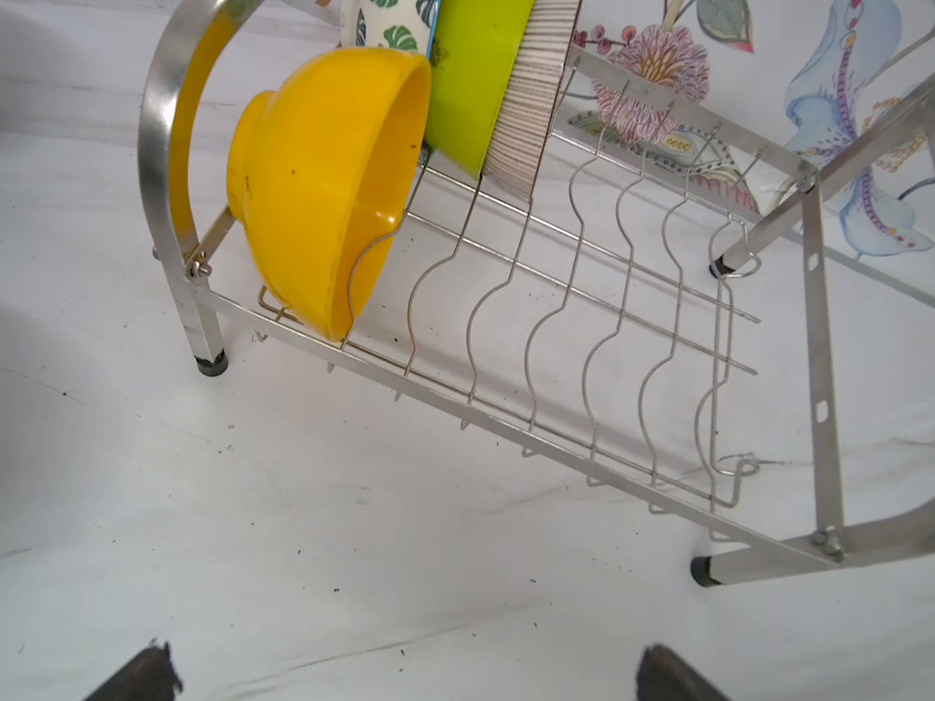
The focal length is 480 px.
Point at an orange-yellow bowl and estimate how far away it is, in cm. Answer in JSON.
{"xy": [326, 185], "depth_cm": 15.6}
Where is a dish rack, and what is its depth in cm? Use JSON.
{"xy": [629, 346], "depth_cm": 33.5}
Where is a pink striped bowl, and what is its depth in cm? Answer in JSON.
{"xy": [533, 89], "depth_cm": 21.7}
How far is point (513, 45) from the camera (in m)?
0.210
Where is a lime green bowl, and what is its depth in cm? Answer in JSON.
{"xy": [473, 80], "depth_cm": 22.2}
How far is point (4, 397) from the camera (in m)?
0.241
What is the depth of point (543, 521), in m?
0.274
